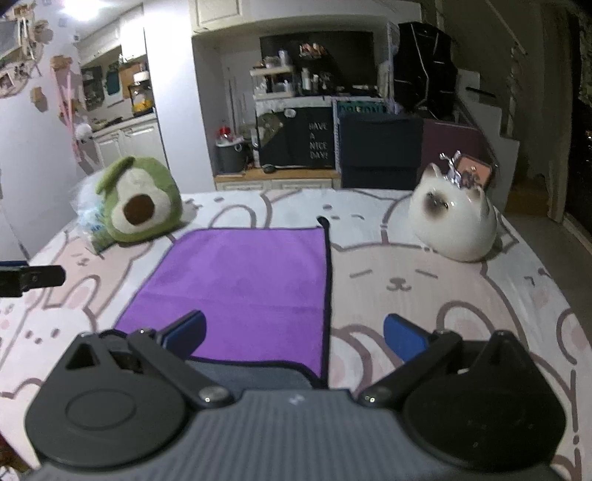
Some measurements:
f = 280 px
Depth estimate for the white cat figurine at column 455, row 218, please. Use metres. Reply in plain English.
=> The image puts the white cat figurine at column 455, row 218 at a depth of 0.363 meters.
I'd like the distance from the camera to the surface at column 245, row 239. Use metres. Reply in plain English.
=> Relative to the camera, the surface at column 245, row 239 sits at a depth of 0.479 meters.
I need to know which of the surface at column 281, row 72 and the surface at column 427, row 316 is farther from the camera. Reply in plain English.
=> Seen from the camera, of the surface at column 281, row 72 and the surface at column 427, row 316 the further one is the surface at column 281, row 72.
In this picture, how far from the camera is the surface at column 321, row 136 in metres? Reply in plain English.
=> The distance between the lens and the surface at column 321, row 136 is 1.981 meters.
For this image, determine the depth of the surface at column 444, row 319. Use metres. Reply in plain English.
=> The camera depth at the surface at column 444, row 319 is 0.306 meters.
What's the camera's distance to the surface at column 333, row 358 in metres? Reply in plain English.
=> From where the picture was taken, the surface at column 333, row 358 is about 0.282 meters away.
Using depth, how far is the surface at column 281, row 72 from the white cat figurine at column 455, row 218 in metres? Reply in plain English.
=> Between the surface at column 281, row 72 and the white cat figurine at column 455, row 218, the distance is 1.926 meters.
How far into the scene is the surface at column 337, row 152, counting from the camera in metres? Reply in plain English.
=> The camera sees the surface at column 337, row 152 at a depth of 1.996 meters.
